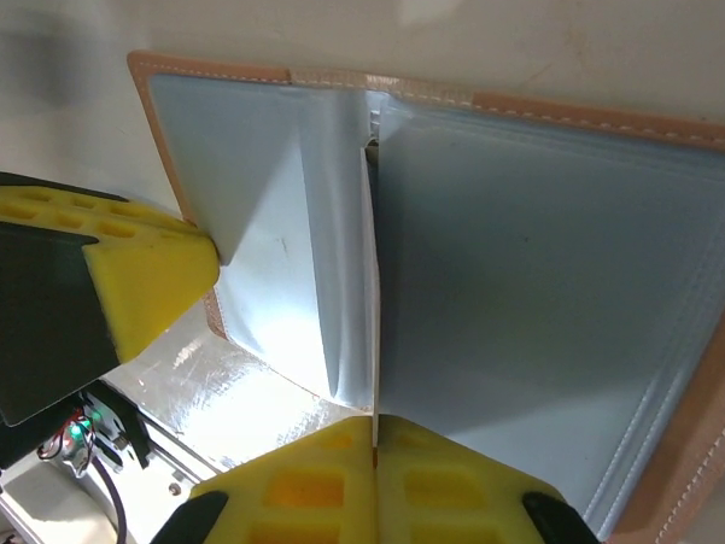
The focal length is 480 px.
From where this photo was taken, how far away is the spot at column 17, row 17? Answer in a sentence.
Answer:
The spot at column 17, row 17 sits 16.5 cm from the camera.
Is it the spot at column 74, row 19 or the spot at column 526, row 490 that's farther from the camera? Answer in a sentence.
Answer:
Of the two, the spot at column 74, row 19 and the spot at column 526, row 490, the farther is the spot at column 74, row 19.
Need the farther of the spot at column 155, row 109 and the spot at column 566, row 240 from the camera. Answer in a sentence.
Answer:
Of the spot at column 155, row 109 and the spot at column 566, row 240, the more remote from the camera is the spot at column 155, row 109.
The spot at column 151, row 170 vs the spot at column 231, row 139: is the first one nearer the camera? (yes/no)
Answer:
no
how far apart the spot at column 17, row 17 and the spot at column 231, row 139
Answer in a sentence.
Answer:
The distance separating the spot at column 17, row 17 and the spot at column 231, row 139 is roughly 11.1 cm.
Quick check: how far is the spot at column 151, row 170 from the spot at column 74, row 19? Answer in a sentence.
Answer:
The 3D distance between the spot at column 151, row 170 and the spot at column 74, row 19 comes to 5.0 cm.
